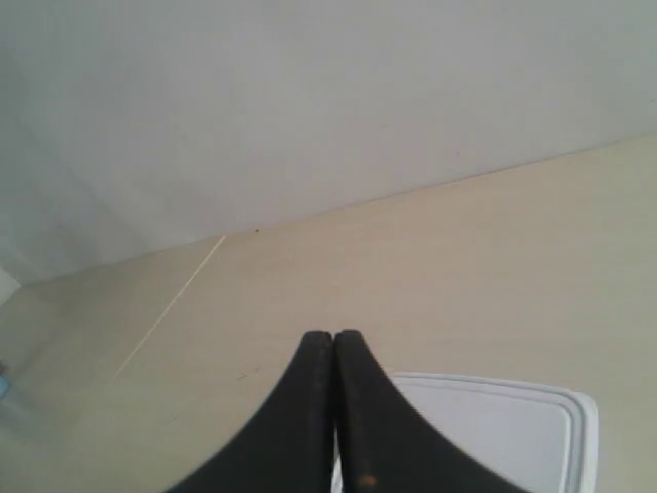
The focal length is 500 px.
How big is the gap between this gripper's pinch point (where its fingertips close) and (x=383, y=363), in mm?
465

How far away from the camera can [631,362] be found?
41.0 centimetres

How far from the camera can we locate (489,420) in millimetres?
389

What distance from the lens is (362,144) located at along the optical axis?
0.78 m

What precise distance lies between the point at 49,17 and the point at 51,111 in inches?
8.62

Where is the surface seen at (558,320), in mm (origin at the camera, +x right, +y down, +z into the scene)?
(218, 89, 479)

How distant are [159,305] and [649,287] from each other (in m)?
0.86

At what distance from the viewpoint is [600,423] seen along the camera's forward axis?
1.276 ft

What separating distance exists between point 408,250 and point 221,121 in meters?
0.39

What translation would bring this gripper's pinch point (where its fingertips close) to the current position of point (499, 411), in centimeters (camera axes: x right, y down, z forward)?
(12.9, 10.6, 26.6)

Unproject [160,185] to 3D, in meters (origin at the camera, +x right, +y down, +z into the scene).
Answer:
(-0.338, -0.083, 1.031)

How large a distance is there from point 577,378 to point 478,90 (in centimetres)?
38.0

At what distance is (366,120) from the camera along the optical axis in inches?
29.53

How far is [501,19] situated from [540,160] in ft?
0.66

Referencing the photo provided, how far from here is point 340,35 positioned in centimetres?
66.6

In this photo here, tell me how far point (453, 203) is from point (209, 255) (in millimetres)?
574

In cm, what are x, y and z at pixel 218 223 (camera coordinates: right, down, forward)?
(-22.9, -0.6, 106.3)

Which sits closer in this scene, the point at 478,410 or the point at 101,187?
the point at 478,410

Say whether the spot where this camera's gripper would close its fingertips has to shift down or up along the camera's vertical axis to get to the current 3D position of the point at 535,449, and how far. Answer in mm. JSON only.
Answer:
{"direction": "down", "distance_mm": 116}

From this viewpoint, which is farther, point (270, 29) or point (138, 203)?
point (138, 203)

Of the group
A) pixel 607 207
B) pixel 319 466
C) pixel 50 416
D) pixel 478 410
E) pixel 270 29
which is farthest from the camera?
pixel 50 416

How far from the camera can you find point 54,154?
1075 millimetres

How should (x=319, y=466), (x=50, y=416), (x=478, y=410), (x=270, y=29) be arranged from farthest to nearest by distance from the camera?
(x=50, y=416) > (x=270, y=29) > (x=478, y=410) > (x=319, y=466)

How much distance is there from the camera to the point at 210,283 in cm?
98.1

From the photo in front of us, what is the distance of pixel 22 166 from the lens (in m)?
1.16

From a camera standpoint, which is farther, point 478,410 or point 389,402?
point 478,410

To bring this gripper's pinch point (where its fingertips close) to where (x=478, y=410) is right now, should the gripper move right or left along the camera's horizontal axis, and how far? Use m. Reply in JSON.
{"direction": "right", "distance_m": 0.120}
